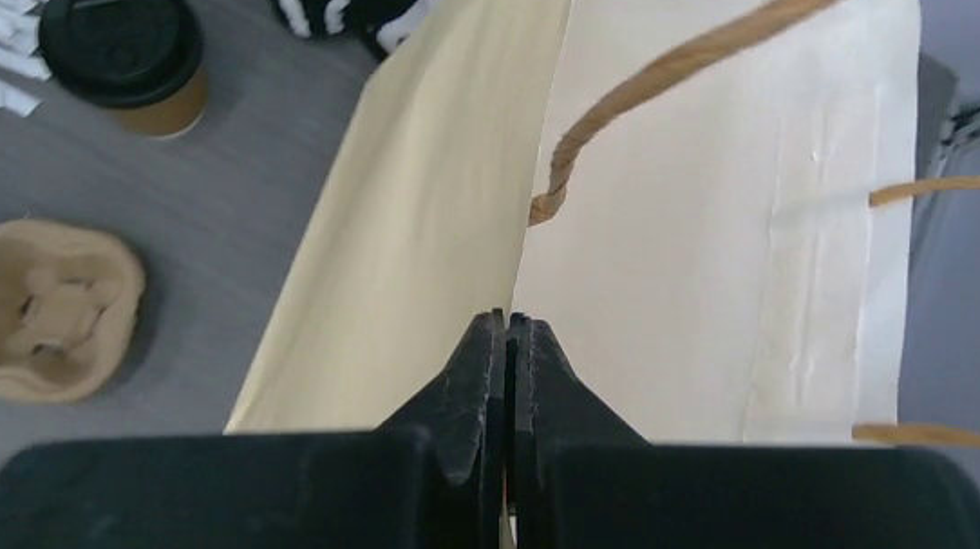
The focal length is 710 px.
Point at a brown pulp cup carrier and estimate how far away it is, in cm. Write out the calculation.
Location: (42, 293)
Edges: (46, 223), (46, 401)
Size in pixels = 401 - 223 = 178 px
Physical size ≈ 10.7 cm
Depth = focal length · physical size / size in pixels = 710 · 10.7 / 178 = 42.7 cm
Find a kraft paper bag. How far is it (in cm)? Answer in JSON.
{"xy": [716, 275], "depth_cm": 32.5}
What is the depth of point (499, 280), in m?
0.158
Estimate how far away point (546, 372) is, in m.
0.107
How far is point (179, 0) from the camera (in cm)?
42.7
